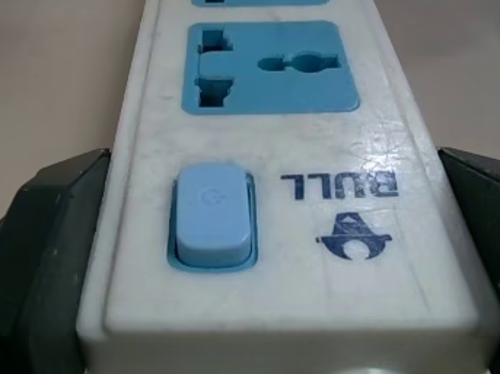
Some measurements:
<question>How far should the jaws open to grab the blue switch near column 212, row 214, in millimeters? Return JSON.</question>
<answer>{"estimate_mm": 12}</answer>
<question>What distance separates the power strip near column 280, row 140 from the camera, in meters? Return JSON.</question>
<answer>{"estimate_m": 0.100}</answer>
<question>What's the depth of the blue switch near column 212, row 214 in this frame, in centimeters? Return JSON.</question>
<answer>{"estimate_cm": 8.2}</answer>
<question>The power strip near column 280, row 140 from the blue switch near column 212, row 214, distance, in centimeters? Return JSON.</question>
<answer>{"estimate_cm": 2.3}</answer>
